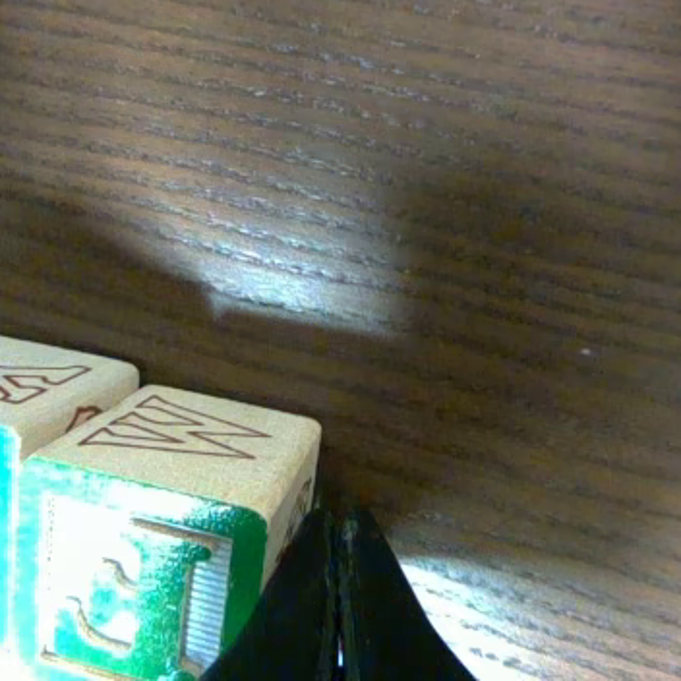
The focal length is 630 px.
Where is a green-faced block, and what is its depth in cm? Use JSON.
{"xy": [167, 494], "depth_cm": 7.1}
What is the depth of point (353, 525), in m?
0.084
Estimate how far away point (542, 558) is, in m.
0.093
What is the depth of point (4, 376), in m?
0.088
